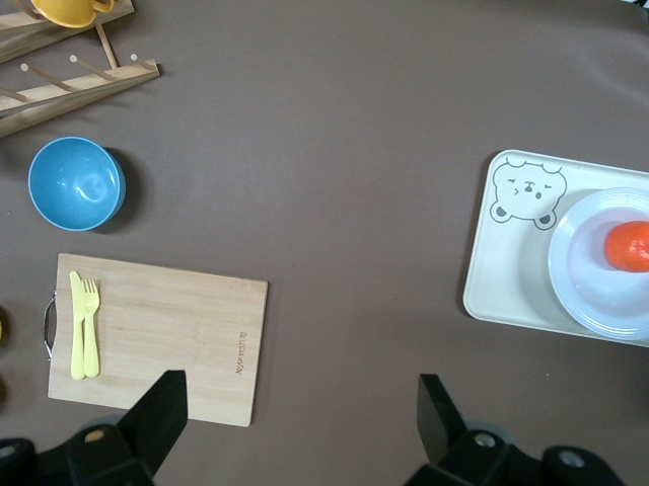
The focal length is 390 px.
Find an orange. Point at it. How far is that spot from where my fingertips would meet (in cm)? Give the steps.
Where the fingertips would meet: pixel (302, 395), depth ≈ 16.4 cm
Orange: pixel (627, 240), depth ≈ 54.4 cm
Forward = object depth − fingertip depth = 54.4 − 16.4 = 38.0 cm
Right of the fingertips ≈ 42.9 cm
Down from the fingertips ≈ -7.2 cm
Straight-line distance = √(forward² + right² + down²) = √(38.0² + 42.9² + (-7.2)²) = 57.8 cm
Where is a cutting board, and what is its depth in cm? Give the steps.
Position in the image: (163, 319)
Opposite edges: (57, 326), (259, 354)
Apparent span = √((259 − 57)² + (354 − 326)²) = 204 px
Physical span ≈ 32.6 cm
Depth = focal length × physical span / apparent span = 390 × 32.6 / 204 = 62.3 cm
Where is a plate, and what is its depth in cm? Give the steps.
Position in the image: (604, 298)
Opposite edges: (598, 191), (598, 333)
Apparent span = 333 − 191 = 142 px
Physical span ≈ 21.9 cm
Depth = focal length × physical span / apparent span = 390 × 21.9 / 142 = 60.1 cm
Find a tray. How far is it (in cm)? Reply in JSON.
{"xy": [508, 289], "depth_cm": 61.1}
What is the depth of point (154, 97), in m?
0.60
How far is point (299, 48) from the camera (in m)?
0.59
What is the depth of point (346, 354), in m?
0.63
